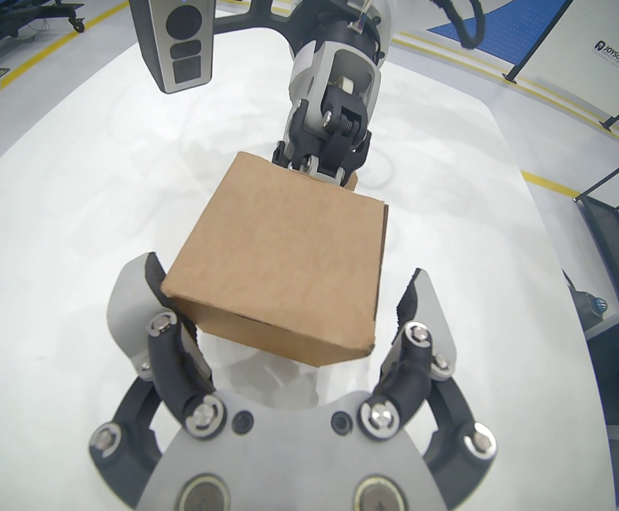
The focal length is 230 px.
Input: Calculate the distance from the surface at (x=431, y=221) to the surface at (x=455, y=280).
Output: 68 millimetres
Input: Which is the far one, the surface at (x=341, y=84) or the surface at (x=431, y=221)?
Output: the surface at (x=431, y=221)
Input: Tell which is farther away: the surface at (x=420, y=110) or the surface at (x=337, y=25).
Output: the surface at (x=420, y=110)
Input: How far back from the lens is the surface at (x=137, y=44)?
Output: 291 millimetres
